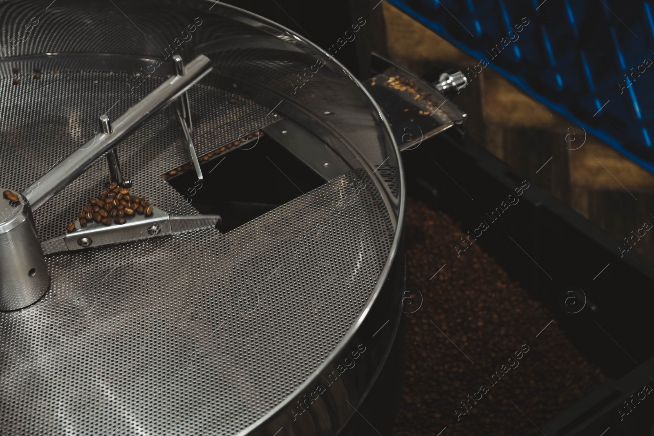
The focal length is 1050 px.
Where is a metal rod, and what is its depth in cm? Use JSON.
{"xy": [117, 133], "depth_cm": 106.7}
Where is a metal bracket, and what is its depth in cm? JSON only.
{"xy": [129, 231], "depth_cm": 106.9}
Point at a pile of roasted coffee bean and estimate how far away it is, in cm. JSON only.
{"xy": [113, 207], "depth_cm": 106.1}
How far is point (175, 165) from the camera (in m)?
1.17
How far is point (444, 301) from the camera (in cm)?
151.2
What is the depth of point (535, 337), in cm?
146.1
